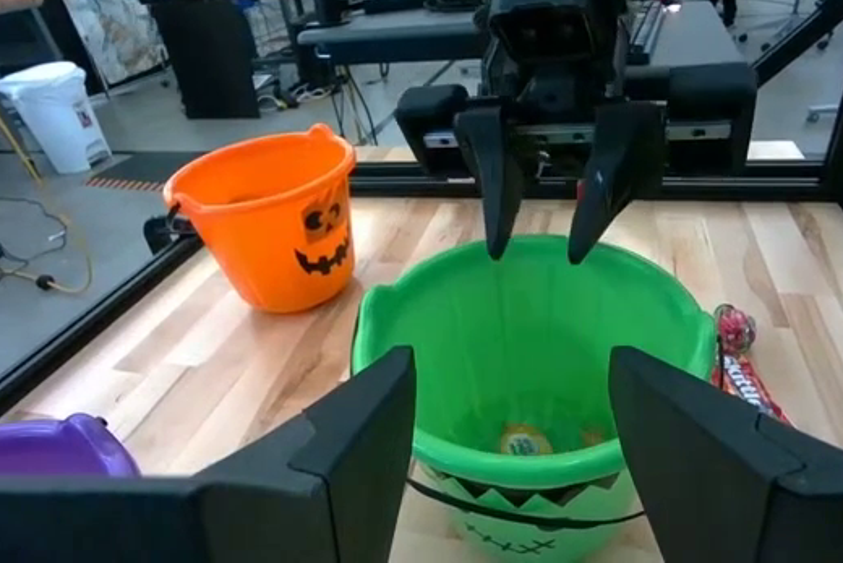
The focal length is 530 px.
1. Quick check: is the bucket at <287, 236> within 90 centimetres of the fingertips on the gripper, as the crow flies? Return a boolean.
true
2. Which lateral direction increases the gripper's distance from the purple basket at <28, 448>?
right
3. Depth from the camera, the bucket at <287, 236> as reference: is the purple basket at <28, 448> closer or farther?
closer
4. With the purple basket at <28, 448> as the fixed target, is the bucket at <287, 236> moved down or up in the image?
down
